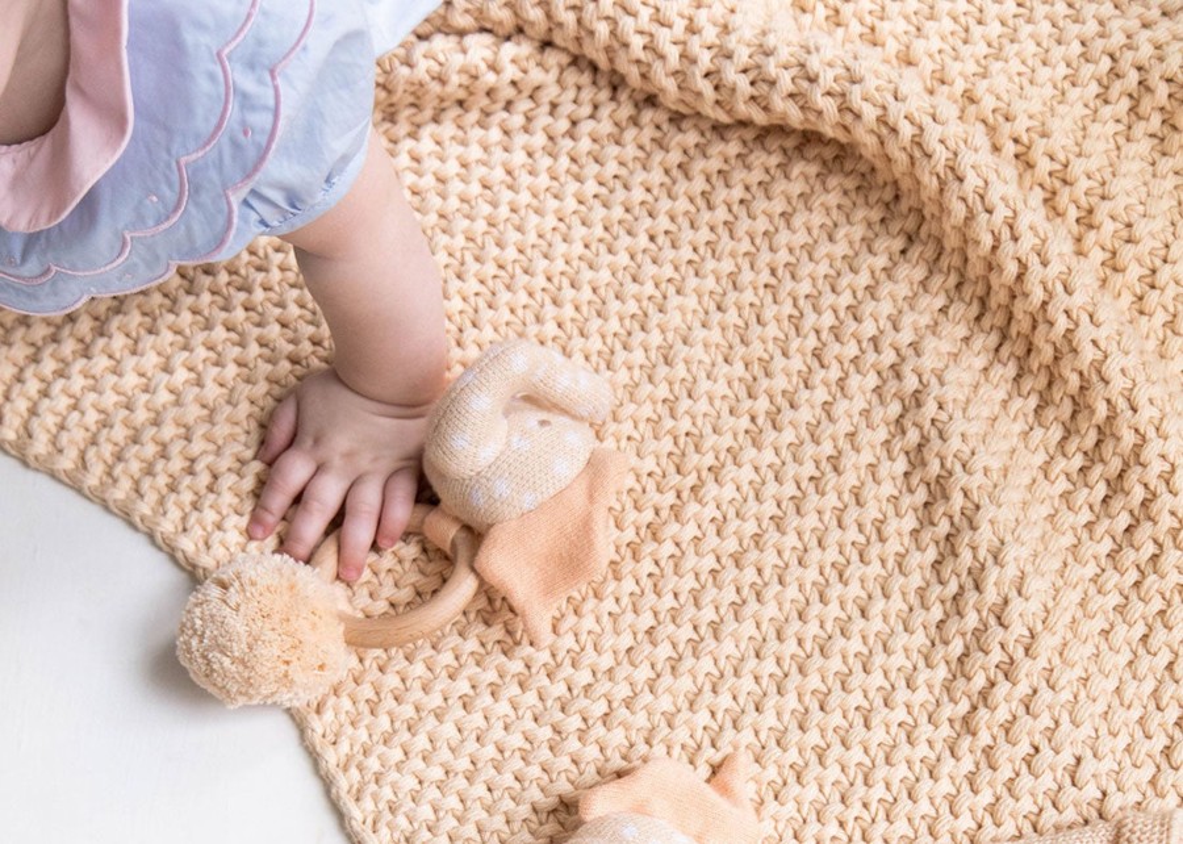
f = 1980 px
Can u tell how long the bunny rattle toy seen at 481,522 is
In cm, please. Approx. 15.1 cm
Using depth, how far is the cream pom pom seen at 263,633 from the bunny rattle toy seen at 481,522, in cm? Approx. 7.5 cm
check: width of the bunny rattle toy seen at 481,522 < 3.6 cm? No
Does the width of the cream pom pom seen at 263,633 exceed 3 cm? Yes
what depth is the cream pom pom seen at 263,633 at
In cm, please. Approx. 58.7 cm
